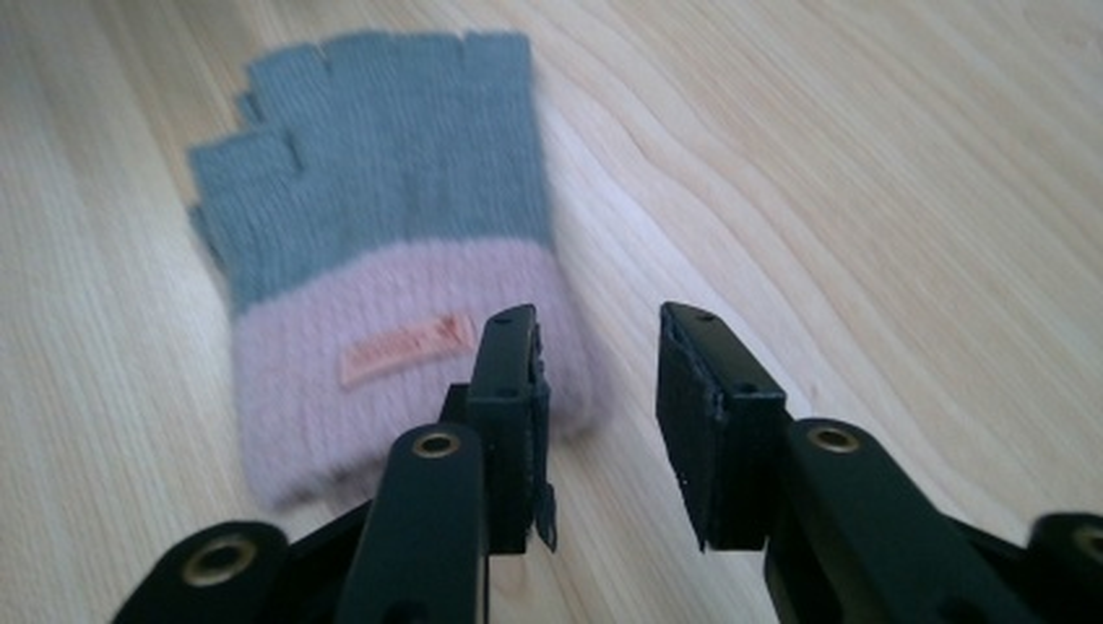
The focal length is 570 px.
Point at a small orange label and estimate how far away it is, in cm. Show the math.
Pixel: (435, 339)
Edges: (342, 368), (471, 328)
Size in pixels = √((471 − 342)² + (368 − 328)²) = 135 px
True size ≈ 3.2 cm
Distance = focal length × true size / size in pixels = 570 × 3.2 / 135 = 13.5 cm
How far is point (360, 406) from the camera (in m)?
0.129
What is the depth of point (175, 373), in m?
0.162
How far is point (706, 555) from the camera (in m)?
0.152
